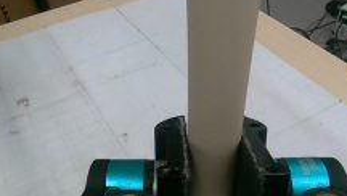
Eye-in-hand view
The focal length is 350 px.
which one closer to camera, the spoon handle seen at 225,45 or the point at 269,0? spoon handle seen at 225,45
which one closer to camera, the point at 256,76 or the point at 241,69? point at 241,69
which one closer to camera, the point at 317,182 or the point at 342,74? point at 317,182
which one closer to camera, the point at 148,138 or the point at 200,66? point at 200,66
